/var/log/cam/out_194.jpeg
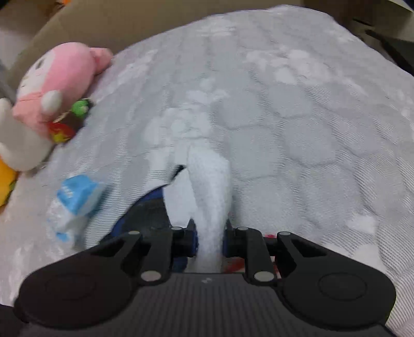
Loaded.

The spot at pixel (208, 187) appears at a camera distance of 11.5 cm.
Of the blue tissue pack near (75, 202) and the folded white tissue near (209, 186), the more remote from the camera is the blue tissue pack.
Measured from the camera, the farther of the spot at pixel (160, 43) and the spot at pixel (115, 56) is the spot at pixel (115, 56).
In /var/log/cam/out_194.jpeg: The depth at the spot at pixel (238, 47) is 33.6 cm.
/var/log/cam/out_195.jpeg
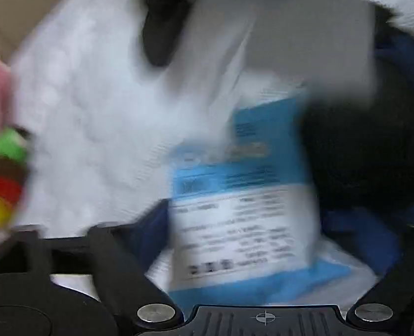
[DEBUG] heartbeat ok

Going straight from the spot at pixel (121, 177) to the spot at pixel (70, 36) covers 32.9 cm.
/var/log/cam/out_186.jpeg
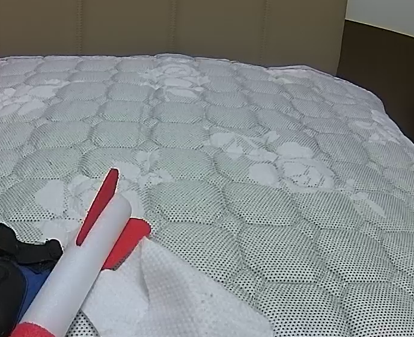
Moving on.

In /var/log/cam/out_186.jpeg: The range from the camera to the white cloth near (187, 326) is 25.9 cm.
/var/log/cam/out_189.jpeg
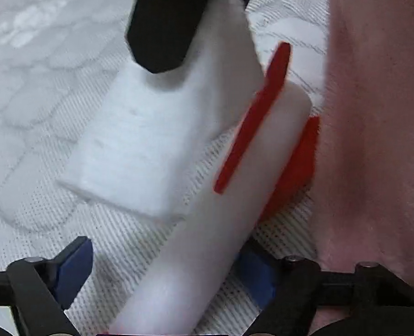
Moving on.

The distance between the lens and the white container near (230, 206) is 13.0 cm.
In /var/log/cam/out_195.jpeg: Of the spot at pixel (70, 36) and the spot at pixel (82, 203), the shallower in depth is the spot at pixel (82, 203).
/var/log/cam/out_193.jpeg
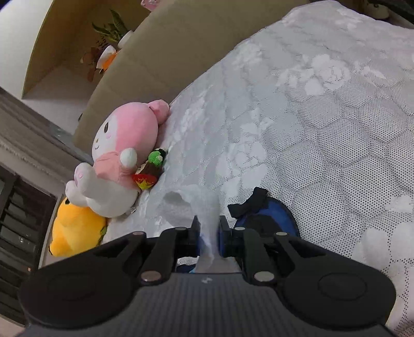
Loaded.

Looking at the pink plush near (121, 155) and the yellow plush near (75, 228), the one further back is the yellow plush.
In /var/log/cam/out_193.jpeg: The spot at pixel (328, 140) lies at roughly 21.9 cm from the camera.
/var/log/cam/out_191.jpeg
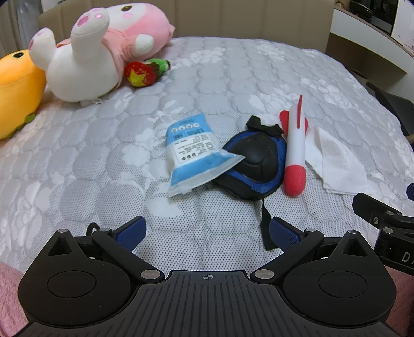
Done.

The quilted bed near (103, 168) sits 26.5 cm from the camera.
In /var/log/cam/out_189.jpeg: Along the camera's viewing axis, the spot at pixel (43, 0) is 42.2 cm out.
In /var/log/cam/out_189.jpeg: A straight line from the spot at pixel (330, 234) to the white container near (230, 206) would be 4.5 cm long.
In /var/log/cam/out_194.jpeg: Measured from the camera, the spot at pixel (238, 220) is 18.2 cm away.
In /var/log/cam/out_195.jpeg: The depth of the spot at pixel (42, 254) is 8.6 cm.
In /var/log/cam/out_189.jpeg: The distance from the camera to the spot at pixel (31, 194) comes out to 20.7 cm.
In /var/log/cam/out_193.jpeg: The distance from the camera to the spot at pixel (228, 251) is 9.7 cm.
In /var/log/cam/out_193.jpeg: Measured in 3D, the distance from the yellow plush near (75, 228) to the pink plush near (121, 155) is 36.6 cm.
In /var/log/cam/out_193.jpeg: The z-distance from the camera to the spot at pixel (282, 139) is 28.0 cm.
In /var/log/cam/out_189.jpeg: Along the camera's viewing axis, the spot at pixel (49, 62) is 30.3 cm out.
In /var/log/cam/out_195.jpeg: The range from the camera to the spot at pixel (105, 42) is 41.8 cm.
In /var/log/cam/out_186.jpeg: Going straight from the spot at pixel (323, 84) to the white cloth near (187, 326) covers 65.5 cm.
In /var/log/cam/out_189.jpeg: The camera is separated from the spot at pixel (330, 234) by 13.6 cm.
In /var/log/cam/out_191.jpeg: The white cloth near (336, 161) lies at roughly 25.9 cm from the camera.
